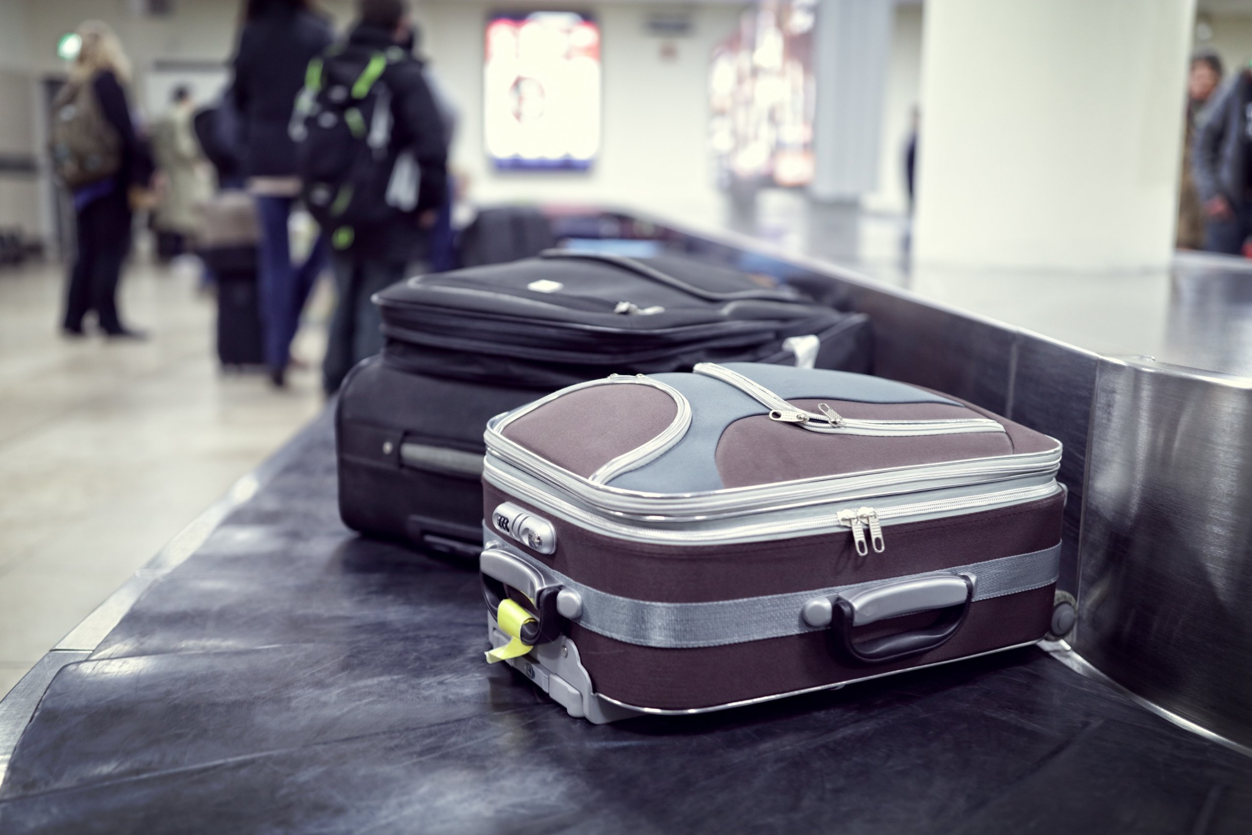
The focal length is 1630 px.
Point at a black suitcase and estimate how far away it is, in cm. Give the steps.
Pixel: (539, 357)
Edges: (340, 440), (861, 316)
Size in pixels = √((861 − 340)² + (440 − 316)²) = 536 px
True size ≈ 75.6 cm
Distance from the camera = focal length × true size / size in pixels = 1630 × 75.6 / 536 = 229.9 cm
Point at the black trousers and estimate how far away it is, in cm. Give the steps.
Pixel: (356, 314)
Edges: (333, 393), (371, 258)
Size in pixels = √((371 − 333)² + (393 − 258)²) = 140 px
True size ≈ 37.4 cm
Distance from the camera = focal length × true size / size in pixels = 1630 × 37.4 / 140 = 435.4 cm
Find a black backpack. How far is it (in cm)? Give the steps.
Pixel: (346, 142)
Edges: (346, 54), (346, 247)
Size in pixels = 247 − 54 = 193 px
True size ≈ 48.7 cm
Distance from the camera = focal length × true size / size in pixels = 1630 × 48.7 / 193 = 411.3 cm
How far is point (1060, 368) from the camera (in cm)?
212.6
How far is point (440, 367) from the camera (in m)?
2.299
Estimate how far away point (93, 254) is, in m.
6.269
